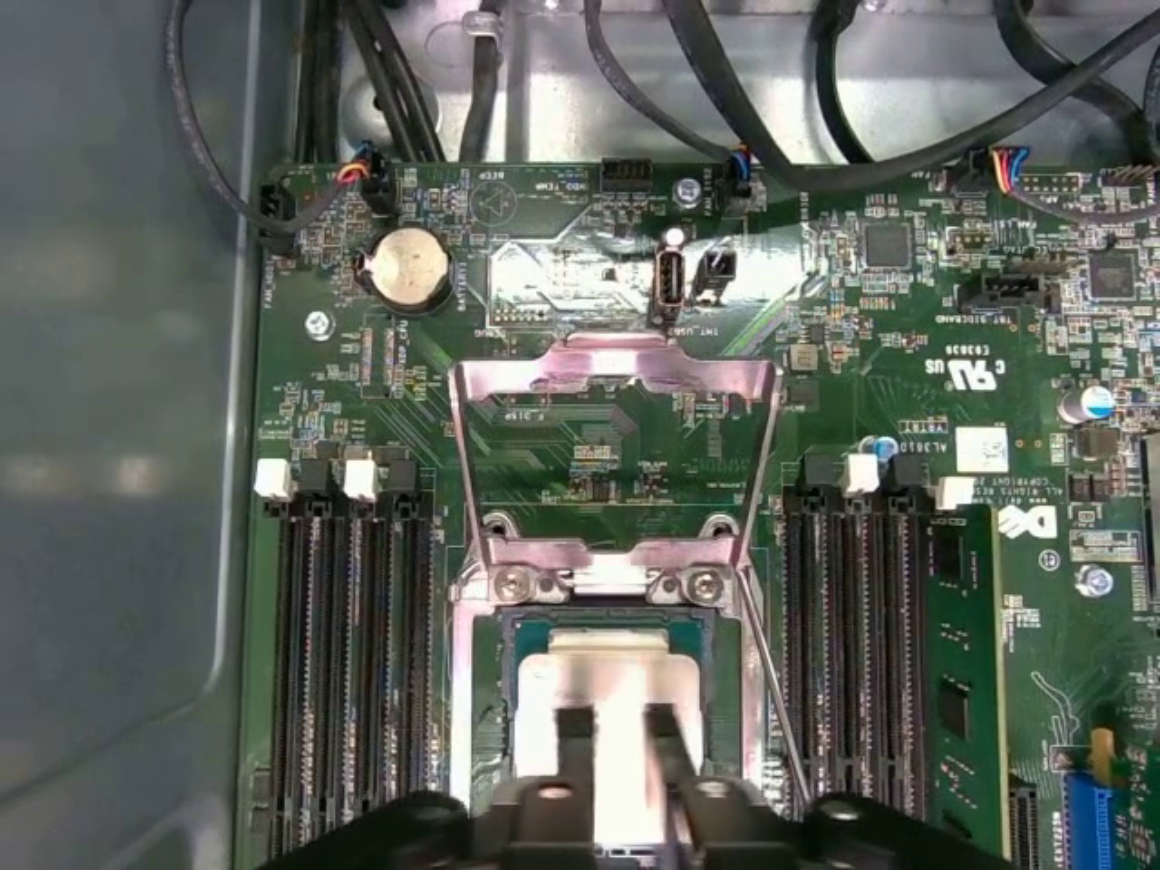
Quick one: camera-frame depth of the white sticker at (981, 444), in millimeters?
About 180 mm.
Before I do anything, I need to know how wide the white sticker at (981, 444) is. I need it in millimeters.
Somewhere near 13 mm.
